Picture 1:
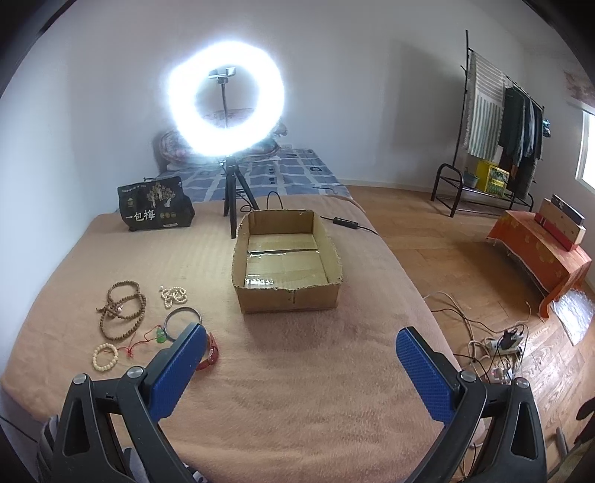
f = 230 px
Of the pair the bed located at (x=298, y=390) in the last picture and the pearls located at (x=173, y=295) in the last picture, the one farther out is the pearls.
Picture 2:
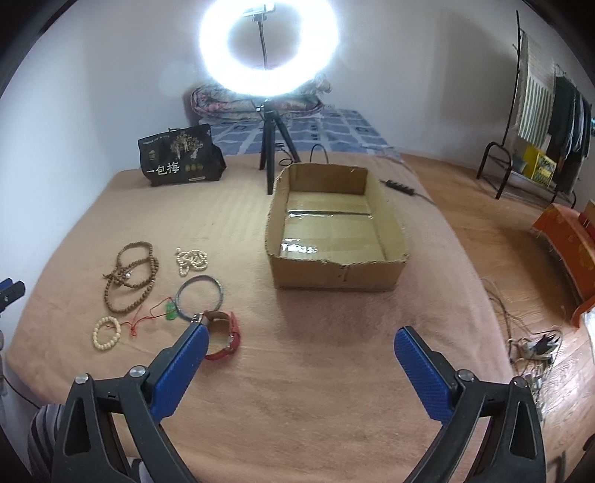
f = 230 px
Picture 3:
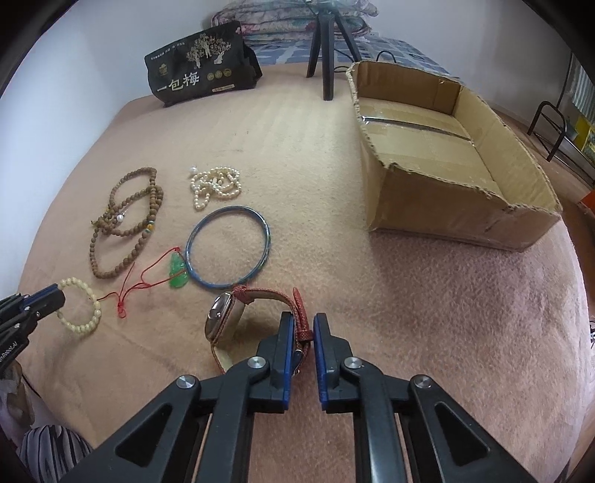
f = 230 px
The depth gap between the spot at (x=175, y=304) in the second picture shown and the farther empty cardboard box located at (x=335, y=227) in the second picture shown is 99 millimeters.
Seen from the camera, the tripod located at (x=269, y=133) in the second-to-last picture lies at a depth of 423 millimeters.
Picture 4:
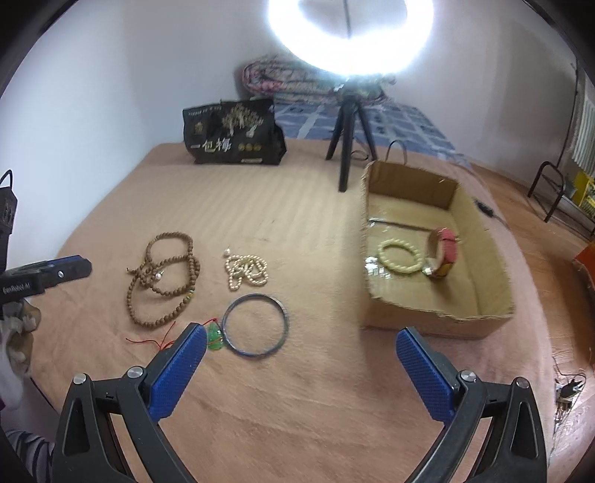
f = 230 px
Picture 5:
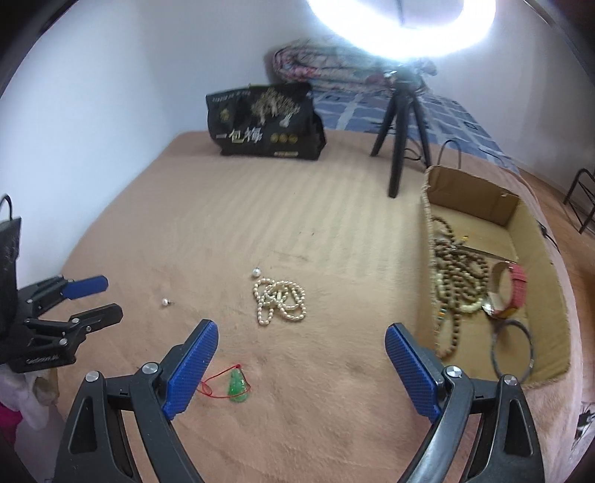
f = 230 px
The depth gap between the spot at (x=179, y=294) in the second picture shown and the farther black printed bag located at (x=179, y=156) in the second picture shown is 192 millimeters.
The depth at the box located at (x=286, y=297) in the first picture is 334 millimeters.
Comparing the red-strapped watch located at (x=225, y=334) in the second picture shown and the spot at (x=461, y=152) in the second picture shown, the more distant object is the spot at (x=461, y=152) in the second picture shown.
